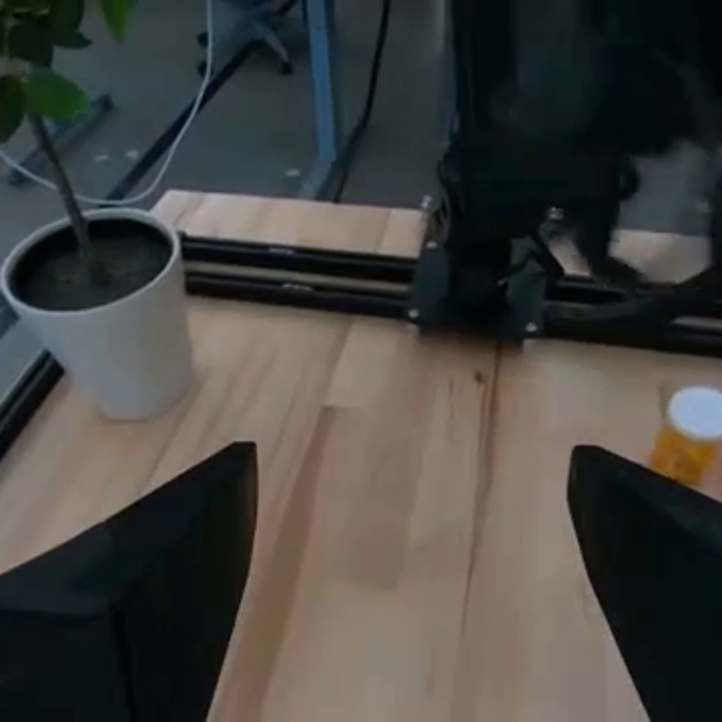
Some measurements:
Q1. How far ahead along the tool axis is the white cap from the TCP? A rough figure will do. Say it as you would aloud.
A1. thirty-two centimetres

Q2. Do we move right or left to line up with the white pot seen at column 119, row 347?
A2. left

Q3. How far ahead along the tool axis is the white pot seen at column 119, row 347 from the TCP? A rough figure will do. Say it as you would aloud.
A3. thirty-six centimetres

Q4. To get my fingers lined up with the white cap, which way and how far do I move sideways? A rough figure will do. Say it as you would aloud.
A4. right: twenty-three centimetres

